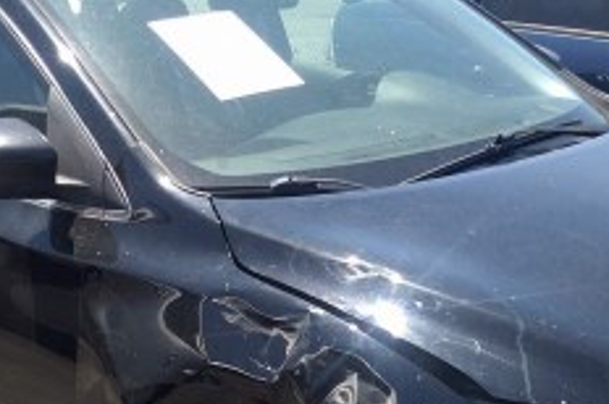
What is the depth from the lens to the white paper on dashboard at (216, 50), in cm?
318.9
